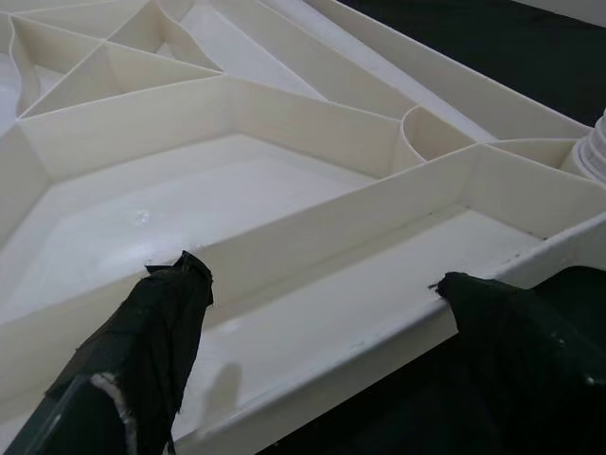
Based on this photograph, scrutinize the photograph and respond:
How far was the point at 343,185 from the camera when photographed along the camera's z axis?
0.208 m

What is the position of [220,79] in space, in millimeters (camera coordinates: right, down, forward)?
(-51, -88, 228)

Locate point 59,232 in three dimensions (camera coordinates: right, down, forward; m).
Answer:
(-0.121, 0.002, 0.189)

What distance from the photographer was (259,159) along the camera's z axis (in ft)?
0.743

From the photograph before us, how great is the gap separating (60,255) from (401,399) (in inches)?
6.32

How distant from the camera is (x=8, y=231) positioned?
0.183 metres

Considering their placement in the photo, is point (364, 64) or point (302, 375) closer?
point (302, 375)

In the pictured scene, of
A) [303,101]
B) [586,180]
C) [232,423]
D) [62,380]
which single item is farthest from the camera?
[303,101]

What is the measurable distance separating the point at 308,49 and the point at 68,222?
19.4 cm

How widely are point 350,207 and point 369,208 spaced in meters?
0.011

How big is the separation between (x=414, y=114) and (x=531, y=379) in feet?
0.546

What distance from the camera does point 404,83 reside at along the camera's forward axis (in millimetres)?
246

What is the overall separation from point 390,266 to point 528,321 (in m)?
0.098

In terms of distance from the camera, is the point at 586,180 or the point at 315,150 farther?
the point at 315,150

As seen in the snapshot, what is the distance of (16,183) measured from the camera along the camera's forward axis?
190 millimetres

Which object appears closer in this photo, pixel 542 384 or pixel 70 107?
pixel 542 384

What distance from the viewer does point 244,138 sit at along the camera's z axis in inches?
9.55

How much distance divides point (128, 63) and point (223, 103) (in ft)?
0.259

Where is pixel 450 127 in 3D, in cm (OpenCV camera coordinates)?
(7.4, -5.2, 19.9)

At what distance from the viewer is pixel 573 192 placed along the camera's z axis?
0.162 m

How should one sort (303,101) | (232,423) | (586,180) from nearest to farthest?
1. (232,423)
2. (586,180)
3. (303,101)

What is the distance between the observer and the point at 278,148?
23.4 cm

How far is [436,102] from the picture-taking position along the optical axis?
0.237 meters
